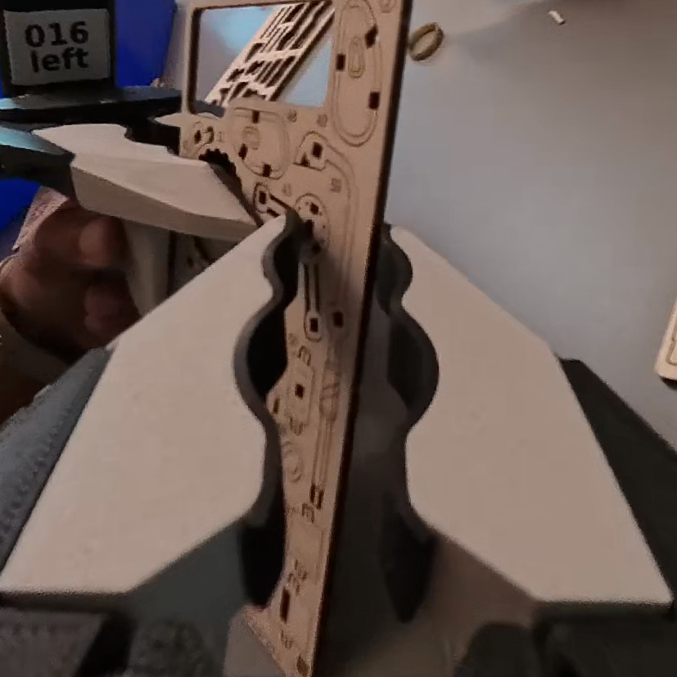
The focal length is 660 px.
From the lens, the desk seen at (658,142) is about eighteen centimetres away.
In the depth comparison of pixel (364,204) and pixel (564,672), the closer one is pixel (564,672).
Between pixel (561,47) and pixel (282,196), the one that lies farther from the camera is pixel (561,47).
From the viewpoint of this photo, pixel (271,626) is eighteen centimetres away.
